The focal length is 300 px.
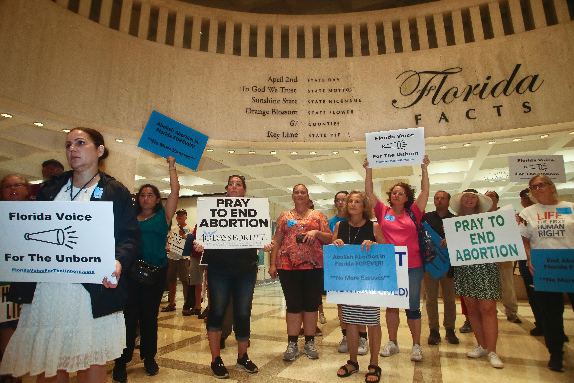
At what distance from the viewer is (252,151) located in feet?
17.9

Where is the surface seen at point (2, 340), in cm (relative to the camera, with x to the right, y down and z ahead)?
(-208, 108, 216)

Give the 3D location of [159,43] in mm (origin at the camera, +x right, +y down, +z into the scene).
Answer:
(-2117, -2468, 4926)

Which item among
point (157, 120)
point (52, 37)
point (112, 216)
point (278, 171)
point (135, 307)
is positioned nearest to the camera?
point (112, 216)

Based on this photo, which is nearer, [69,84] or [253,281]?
[253,281]

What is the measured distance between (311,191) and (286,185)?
123 cm

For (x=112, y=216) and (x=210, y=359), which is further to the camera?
(x=210, y=359)

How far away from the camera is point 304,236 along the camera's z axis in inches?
101

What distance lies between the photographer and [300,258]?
2.60 meters

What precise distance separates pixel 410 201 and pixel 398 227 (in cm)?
34

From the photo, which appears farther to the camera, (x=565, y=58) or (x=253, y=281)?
(x=565, y=58)

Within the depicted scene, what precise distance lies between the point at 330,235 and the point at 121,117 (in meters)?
3.74

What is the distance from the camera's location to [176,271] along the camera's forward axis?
5.23 m

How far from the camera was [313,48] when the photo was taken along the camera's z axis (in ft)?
21.1

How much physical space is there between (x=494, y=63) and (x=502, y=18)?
1.32 m

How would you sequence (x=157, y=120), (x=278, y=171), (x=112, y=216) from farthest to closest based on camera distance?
(x=278, y=171)
(x=157, y=120)
(x=112, y=216)

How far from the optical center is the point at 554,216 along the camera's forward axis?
2.43m

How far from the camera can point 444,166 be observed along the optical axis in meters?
7.63

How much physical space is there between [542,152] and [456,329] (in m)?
4.45

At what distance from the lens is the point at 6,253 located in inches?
50.9

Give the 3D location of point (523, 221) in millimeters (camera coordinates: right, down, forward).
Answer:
(2087, 268, 2617)

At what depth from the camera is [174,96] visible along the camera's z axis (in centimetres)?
483

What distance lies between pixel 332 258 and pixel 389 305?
51 centimetres
